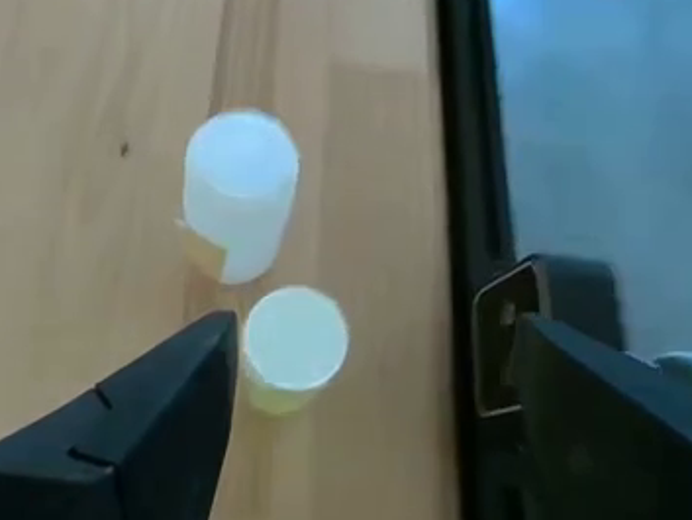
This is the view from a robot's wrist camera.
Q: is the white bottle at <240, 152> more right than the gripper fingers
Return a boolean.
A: False
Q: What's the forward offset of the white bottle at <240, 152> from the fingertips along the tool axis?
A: 7.9 centimeters.
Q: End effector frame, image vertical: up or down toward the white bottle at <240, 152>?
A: Up.
